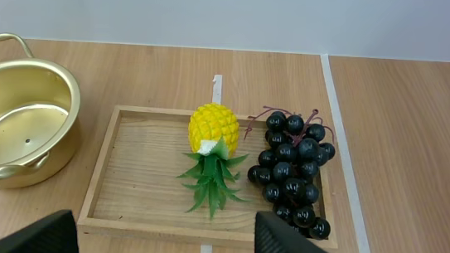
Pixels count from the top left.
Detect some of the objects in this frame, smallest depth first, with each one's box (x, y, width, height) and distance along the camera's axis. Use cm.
- black grape bunch: [248, 106, 88, 134]; 31.8 cm
- yellow toy pineapple: [179, 103, 68, 115]; 34.2 cm
- wooden tray: [78, 106, 259, 143]; 36.5 cm

